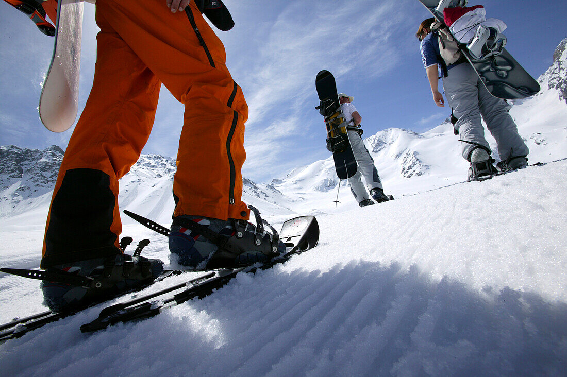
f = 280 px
### is the surface at (87, 133) behind the surface at (485, 30) depth-wise
Write 1 for yes and 0 for no.
0

### Who's closer to the camera, the backpack located at (446, 43) or the surface at (174, 28)? Reply in plain English.
The surface at (174, 28) is closer.

### Tell me the distance between the surface at (174, 28) and the backpack located at (446, 43). In mm, please. Reply in plain English.
Best guess: 2348 millimeters.

### Checking: how far is the surface at (485, 30) from the surface at (87, 133)? In mm, please. Reply in plain English.
2716 millimeters

